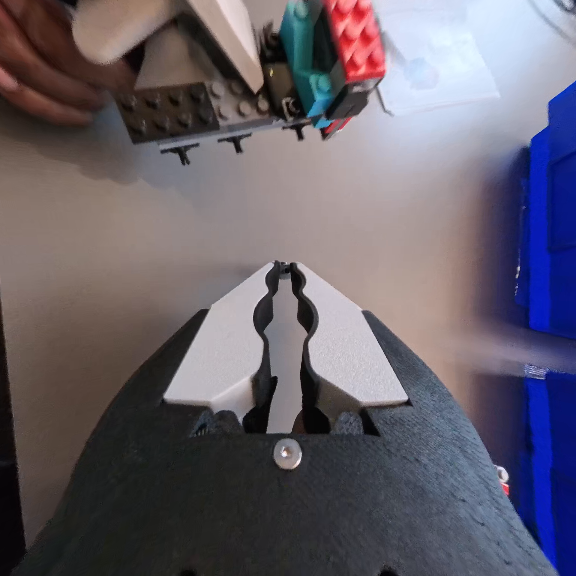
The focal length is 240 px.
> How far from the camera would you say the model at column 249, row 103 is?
3.9 inches
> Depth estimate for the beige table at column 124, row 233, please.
6.3 inches
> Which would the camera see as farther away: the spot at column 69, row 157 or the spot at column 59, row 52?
the spot at column 69, row 157
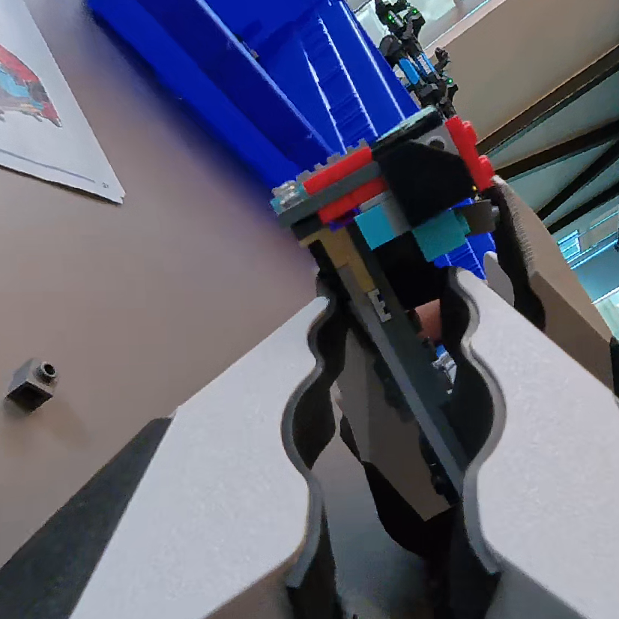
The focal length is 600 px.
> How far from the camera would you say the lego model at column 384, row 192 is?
5.1 inches
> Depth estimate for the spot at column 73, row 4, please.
13.9 inches
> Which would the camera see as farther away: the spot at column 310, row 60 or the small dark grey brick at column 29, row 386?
the spot at column 310, row 60
